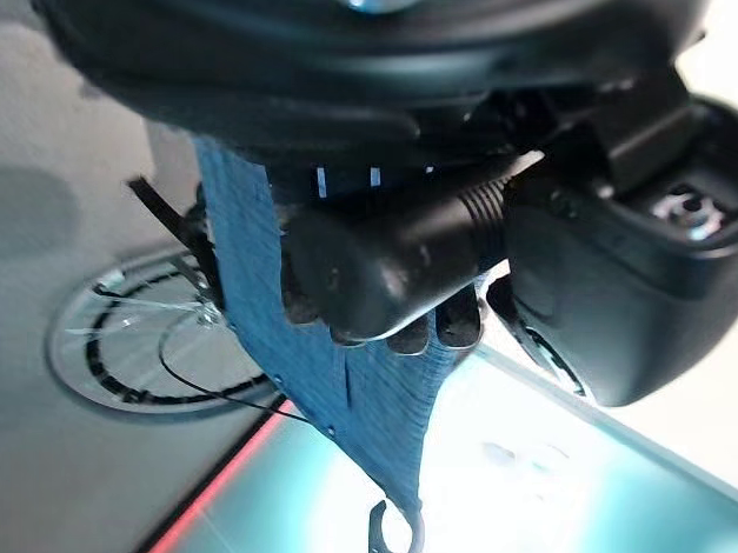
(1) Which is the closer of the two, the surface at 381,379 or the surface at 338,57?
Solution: The surface at 338,57
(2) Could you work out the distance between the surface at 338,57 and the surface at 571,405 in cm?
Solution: 164.8 centimeters
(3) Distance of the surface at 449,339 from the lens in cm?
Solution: 13.2 centimeters
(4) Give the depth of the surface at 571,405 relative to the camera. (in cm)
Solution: 137.4 centimeters
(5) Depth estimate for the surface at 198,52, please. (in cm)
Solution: 4.8 centimeters
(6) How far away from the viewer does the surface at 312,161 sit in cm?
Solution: 7.3 centimeters
